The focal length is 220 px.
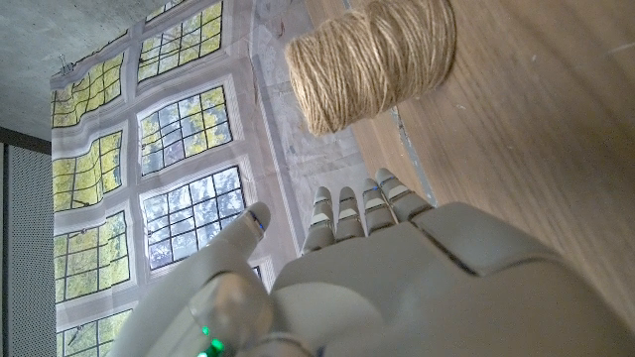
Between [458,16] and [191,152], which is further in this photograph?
[191,152]

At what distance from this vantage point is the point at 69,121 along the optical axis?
0.738m

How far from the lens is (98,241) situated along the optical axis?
622 millimetres

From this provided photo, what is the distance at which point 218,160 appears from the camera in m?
0.562

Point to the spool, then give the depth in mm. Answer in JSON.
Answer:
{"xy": [375, 59], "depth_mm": 138}

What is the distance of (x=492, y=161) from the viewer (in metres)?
0.144

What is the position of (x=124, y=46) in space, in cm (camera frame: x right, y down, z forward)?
(-62.6, -42.3, 73.5)

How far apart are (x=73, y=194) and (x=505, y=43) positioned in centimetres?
97.8

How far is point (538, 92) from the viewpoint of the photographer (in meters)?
0.104

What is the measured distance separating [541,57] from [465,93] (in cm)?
5.1

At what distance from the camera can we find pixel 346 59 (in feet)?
0.454

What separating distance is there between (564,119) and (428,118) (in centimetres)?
11.0

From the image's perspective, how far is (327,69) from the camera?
138mm

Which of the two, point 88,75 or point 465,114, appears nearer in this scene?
point 465,114

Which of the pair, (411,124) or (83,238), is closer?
(411,124)

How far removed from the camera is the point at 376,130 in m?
0.362

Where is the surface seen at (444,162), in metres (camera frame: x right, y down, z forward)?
(0.119, -0.018, 0.199)
